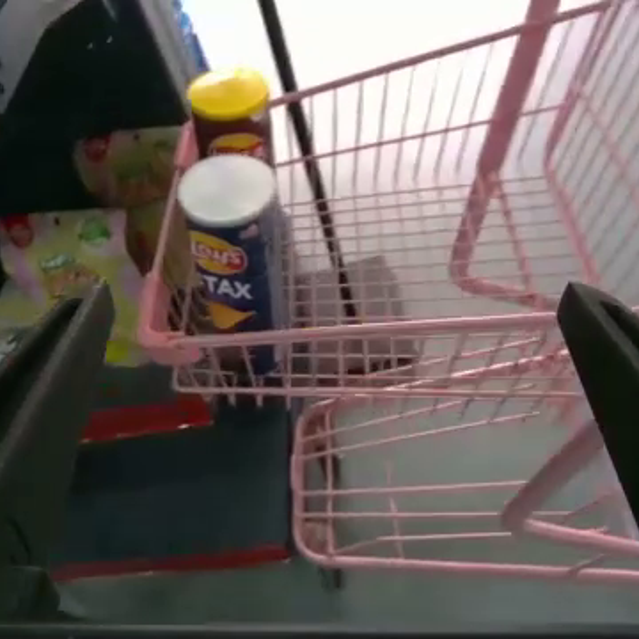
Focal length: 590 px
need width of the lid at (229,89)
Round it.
0.06 metres wide.
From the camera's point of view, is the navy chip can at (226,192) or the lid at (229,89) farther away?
The lid is farther.
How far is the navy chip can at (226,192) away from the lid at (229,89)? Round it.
approx 0.13 metres
